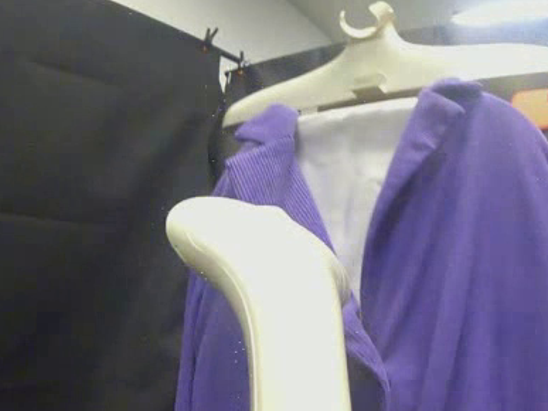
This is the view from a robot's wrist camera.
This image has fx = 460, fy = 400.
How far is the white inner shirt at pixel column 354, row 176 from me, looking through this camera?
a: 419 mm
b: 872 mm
a
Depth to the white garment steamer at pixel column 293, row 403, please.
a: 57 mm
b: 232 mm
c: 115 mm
c
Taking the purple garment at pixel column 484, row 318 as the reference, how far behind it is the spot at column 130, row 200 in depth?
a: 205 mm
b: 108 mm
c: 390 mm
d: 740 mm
d
